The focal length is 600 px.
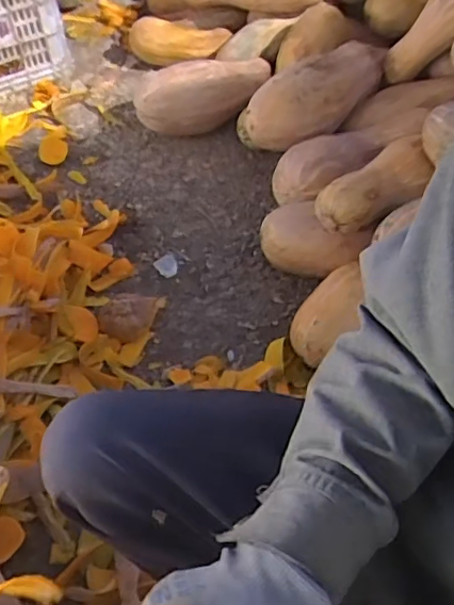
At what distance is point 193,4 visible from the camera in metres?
1.314

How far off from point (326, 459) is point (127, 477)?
0.539 feet

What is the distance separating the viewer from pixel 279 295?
108.9cm

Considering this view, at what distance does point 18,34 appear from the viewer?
134.2 centimetres

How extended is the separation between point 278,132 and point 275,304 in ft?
1.067

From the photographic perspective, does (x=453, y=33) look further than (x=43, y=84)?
No

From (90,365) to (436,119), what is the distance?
670mm

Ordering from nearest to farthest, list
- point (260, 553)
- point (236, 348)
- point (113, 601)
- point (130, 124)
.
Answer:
point (260, 553), point (113, 601), point (236, 348), point (130, 124)

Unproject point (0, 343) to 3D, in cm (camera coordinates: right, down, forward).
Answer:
(-37.0, 6.7, 96.3)

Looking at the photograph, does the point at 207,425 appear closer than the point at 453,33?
Yes

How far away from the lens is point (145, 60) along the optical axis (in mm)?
1401

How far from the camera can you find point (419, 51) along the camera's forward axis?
43.84 inches

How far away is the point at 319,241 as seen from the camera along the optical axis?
39.03 inches

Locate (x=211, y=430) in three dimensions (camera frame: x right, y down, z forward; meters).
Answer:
(-0.013, 0.104, 0.482)

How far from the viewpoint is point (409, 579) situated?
453 millimetres

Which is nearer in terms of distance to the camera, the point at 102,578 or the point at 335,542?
the point at 335,542

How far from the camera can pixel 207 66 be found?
121.7cm

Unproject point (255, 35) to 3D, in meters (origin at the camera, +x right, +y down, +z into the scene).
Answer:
(0.061, -0.584, 1.319)

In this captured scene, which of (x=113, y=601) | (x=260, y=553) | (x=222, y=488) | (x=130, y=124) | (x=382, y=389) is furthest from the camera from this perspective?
(x=130, y=124)

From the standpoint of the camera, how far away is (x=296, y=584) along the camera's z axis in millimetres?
327

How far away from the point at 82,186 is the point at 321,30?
0.591 m

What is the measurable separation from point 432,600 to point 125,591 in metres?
0.431

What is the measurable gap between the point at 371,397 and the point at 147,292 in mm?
779
